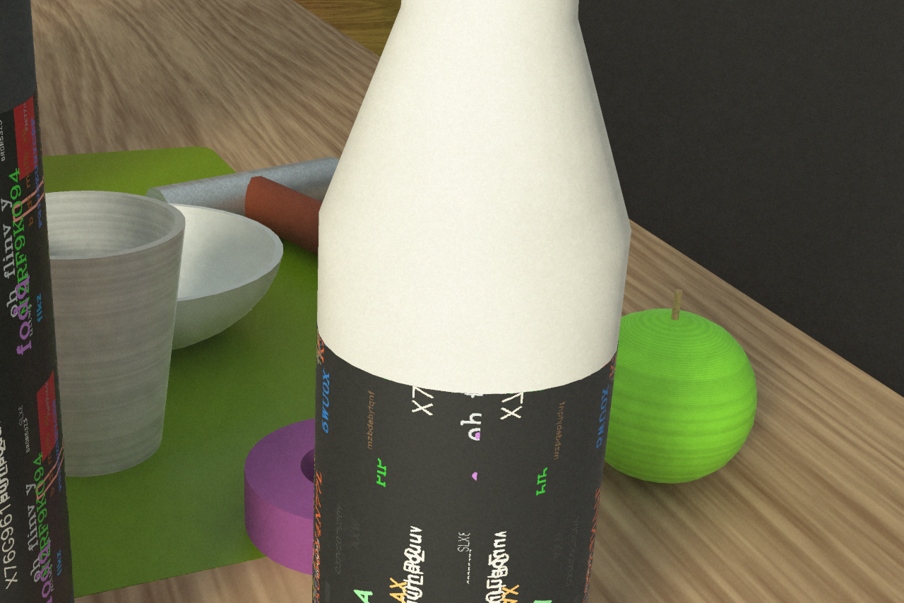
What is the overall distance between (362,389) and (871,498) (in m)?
0.255

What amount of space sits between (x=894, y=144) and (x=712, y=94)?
0.198 m

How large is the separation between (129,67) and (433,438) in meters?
0.826

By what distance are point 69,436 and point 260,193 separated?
0.249 m

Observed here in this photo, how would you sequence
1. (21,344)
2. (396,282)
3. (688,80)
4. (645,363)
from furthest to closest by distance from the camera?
(688,80), (645,363), (21,344), (396,282)

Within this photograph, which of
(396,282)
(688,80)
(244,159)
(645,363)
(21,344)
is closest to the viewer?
(396,282)

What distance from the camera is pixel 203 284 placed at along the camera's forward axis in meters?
0.538

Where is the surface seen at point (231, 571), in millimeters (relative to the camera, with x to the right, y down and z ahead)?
(-65, 79, 356)

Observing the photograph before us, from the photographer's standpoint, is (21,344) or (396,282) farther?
(21,344)

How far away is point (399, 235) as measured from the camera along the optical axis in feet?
0.688

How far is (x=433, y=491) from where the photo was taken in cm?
22.4

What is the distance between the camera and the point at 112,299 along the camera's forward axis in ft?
1.218

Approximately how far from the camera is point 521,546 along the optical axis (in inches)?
9.07

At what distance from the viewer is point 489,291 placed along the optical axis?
208 millimetres

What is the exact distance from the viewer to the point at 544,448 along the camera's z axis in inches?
8.82

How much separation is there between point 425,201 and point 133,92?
0.739m

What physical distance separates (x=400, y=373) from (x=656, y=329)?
0.197 meters

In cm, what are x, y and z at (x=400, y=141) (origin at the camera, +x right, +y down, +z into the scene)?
(-0.9, -2.8, 21.0)

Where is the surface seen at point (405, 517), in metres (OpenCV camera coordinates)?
(-0.009, 0.040, 0.227)

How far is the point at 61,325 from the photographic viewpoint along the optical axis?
1.215 ft

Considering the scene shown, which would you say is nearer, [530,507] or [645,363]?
[530,507]

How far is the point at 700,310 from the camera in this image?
56.5 centimetres
